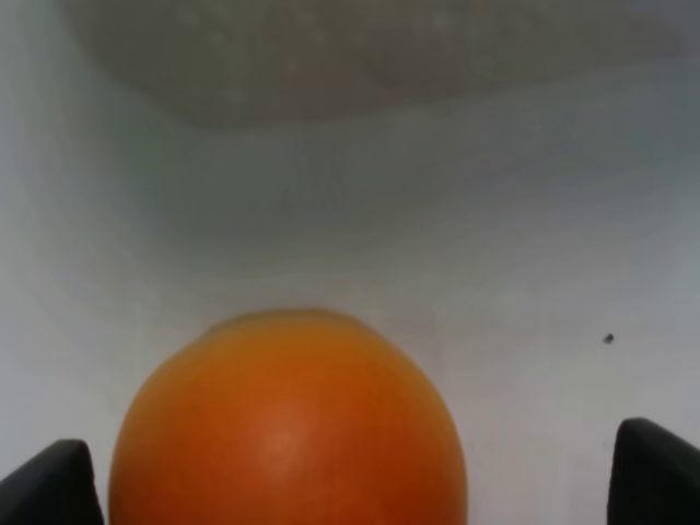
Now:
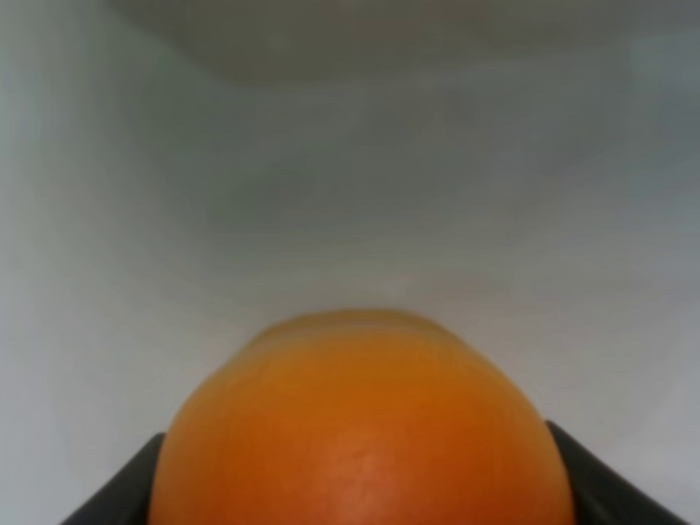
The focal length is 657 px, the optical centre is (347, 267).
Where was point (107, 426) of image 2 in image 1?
[105, 399]
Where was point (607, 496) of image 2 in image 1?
on the gripper
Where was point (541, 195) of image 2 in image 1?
[452, 208]
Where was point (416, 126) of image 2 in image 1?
[353, 154]
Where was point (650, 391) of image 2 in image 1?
[543, 362]
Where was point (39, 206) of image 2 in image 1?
[52, 219]
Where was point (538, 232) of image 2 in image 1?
[451, 237]
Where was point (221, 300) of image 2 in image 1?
[200, 294]
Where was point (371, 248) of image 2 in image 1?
[320, 251]
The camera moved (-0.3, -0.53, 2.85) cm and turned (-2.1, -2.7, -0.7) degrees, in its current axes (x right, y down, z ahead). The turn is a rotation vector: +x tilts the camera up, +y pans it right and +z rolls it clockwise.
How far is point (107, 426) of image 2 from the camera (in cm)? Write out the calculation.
In image 1: (105, 399)
Lens distortion: small
Without the rotation = (105, 399) rotated by (2.1, 2.7, 0.7) degrees = (140, 370)
Shift in y = 370 − 426 = -56 px
Pixels from centre = 370 − 267 = 103 px
Depth = (focal length × move down − pixels from centre × move ahead) ÷ shift = (657 × (-0.53) − 103 × 2.85) ÷ (-56) = (-348.21 − 293.55) ÷ (-56) = -641.76 ÷ (-56) = 11.5 cm
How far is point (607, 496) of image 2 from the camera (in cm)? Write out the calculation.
In image 1: it moves with the camera, so can't triangulate
Depth by eye ≈ 8.9 cm
